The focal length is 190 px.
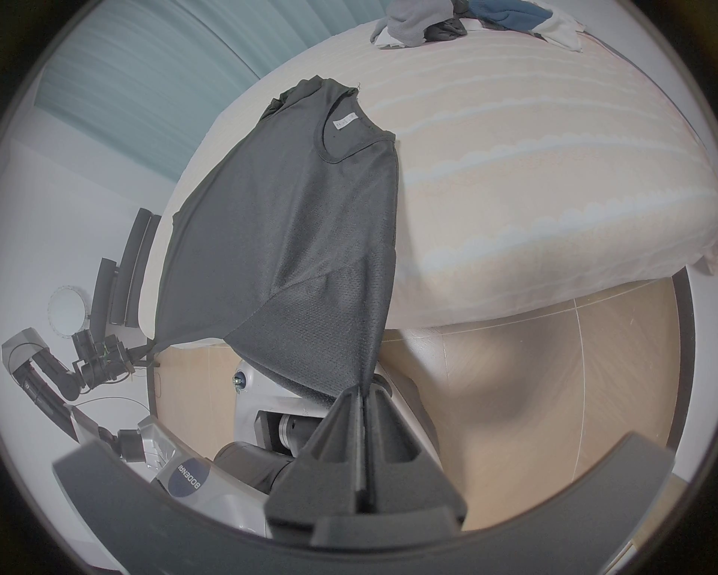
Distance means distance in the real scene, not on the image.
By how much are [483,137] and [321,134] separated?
0.617 ft

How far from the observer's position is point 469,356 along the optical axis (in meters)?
0.467

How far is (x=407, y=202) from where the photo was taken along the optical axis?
14.9 centimetres

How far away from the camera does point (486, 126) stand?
0.133 meters

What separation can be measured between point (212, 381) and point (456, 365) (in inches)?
46.20

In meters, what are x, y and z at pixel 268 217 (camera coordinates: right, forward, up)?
(-0.105, 0.207, 0.081)

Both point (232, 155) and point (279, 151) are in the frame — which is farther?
point (232, 155)

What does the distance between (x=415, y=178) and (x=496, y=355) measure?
518 mm

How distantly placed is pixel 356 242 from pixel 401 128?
15.1 cm

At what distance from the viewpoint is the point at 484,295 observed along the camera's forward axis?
0.156 m

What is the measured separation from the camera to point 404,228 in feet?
0.484

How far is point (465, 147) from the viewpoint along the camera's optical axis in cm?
13.8

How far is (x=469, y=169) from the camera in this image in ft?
0.436

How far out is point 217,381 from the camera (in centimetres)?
82.8

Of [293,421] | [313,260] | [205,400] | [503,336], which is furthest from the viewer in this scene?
[205,400]

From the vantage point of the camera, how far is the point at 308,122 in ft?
0.754

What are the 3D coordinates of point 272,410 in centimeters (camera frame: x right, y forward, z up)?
(-18.8, 35.7, -26.6)

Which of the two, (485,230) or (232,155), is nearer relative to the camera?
(485,230)

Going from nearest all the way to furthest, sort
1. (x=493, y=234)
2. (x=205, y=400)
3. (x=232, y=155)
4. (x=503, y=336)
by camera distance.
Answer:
1. (x=493, y=234)
2. (x=232, y=155)
3. (x=503, y=336)
4. (x=205, y=400)

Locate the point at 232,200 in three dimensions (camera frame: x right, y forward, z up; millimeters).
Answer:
(-201, 260, 138)

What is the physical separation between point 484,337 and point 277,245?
1.757 feet

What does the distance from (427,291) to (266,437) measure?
1.651 ft

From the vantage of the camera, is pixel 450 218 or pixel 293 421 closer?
pixel 450 218
